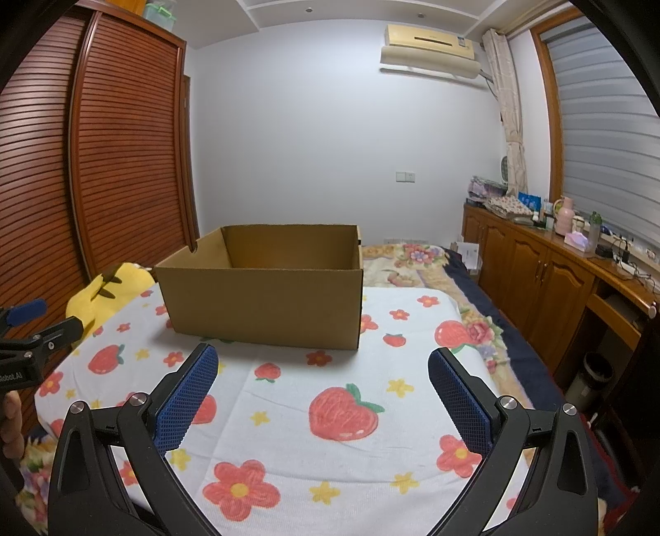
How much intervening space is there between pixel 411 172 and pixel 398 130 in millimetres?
387

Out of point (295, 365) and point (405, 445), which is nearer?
point (405, 445)

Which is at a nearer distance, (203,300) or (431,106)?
(203,300)

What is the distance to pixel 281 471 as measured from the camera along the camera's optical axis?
178mm

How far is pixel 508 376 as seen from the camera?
0.535 m

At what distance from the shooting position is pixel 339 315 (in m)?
0.318

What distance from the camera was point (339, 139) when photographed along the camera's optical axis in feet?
6.214

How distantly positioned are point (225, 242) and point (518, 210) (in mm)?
1827

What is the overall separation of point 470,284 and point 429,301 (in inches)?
31.30

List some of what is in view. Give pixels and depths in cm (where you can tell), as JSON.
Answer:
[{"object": "floral bedspread", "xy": [417, 260], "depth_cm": 133.0}, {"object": "wooden sideboard", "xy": [549, 272]}]

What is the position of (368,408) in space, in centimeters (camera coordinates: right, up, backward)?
(4.9, -14.9, -24.8)

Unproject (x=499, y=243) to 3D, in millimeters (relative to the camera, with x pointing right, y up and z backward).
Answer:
(1243, 212, -1474)

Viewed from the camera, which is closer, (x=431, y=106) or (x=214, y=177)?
(x=431, y=106)

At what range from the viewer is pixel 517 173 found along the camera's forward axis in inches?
56.58

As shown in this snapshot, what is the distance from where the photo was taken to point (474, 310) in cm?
84.7

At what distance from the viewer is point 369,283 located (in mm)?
1112

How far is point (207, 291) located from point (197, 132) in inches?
90.63

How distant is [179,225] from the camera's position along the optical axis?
47.40 inches
